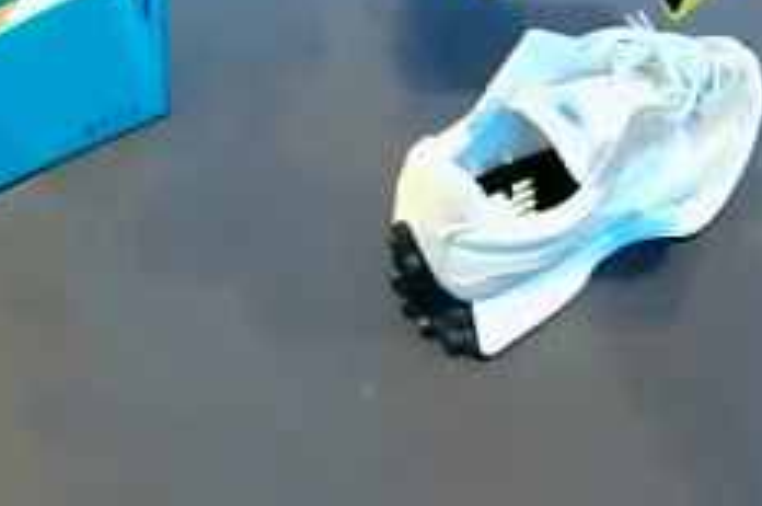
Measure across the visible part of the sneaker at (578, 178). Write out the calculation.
Physical size ≈ 12.9 cm
Endpoints: (507, 58), (621, 250)
Apparent size = √((621 - 507)² + (250 - 58)²) = 223 px
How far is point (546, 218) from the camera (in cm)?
34.5
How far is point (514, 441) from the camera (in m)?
0.369
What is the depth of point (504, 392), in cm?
38.3
